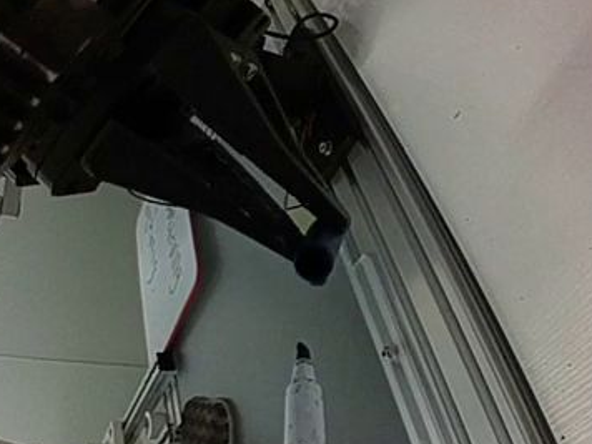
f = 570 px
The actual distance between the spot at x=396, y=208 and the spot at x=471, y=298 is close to 10.3cm.
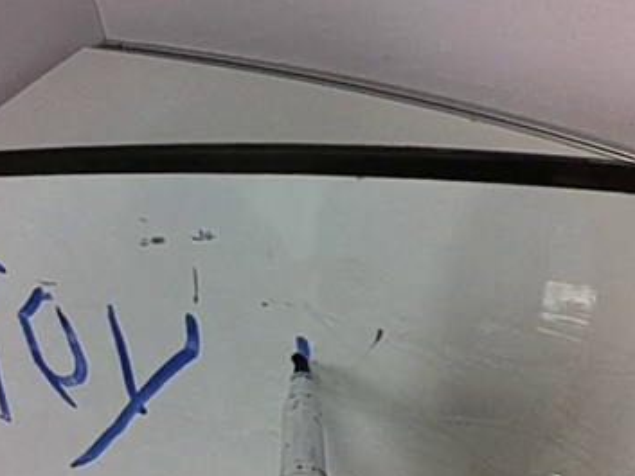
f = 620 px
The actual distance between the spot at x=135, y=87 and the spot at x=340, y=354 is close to 54.9cm.
